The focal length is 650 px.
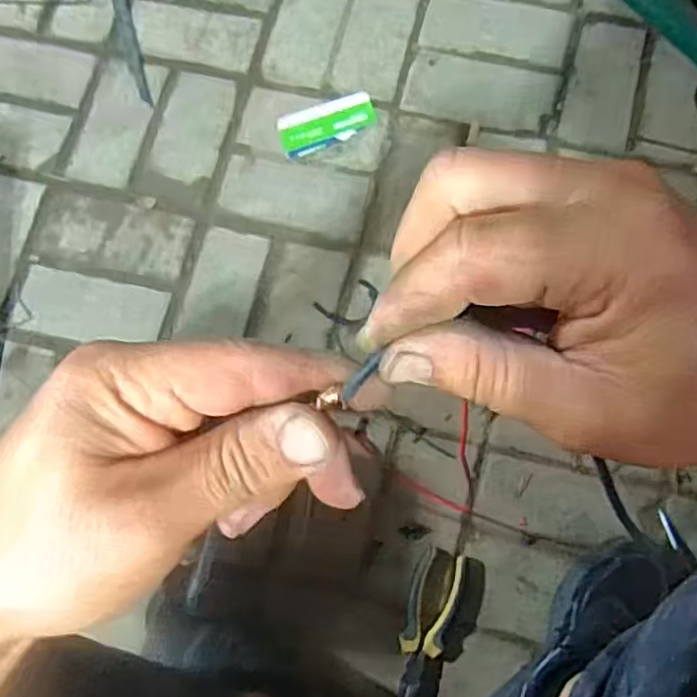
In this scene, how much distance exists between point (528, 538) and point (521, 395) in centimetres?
56.7

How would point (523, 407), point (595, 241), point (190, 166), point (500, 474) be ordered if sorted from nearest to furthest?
point (595, 241) < point (523, 407) < point (500, 474) < point (190, 166)

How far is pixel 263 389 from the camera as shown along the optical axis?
7.05 inches

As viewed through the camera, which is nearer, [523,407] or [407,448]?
[523,407]

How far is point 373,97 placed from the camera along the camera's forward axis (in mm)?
848

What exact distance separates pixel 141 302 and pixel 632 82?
0.666m

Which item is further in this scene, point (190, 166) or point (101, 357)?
point (190, 166)

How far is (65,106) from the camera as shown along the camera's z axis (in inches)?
34.06

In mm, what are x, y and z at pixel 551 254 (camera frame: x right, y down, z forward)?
(46, -21, 147)

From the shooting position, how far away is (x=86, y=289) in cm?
79.3

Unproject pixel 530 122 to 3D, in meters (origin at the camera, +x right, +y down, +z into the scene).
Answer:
(0.228, -0.279, 0.822)

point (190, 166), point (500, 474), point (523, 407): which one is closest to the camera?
point (523, 407)

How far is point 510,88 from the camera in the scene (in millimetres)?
835

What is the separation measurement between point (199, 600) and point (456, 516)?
289mm

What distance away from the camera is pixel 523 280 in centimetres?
15.1

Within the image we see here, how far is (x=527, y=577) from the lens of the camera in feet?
2.192

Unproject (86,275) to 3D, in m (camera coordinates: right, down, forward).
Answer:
(-0.314, -0.085, 0.796)

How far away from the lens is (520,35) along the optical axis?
853mm

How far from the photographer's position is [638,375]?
15.1 centimetres

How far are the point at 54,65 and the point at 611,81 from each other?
71.7cm

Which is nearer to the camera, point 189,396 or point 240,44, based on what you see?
point 189,396

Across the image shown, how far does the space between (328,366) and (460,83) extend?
758 millimetres

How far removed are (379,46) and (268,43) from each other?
0.477 feet
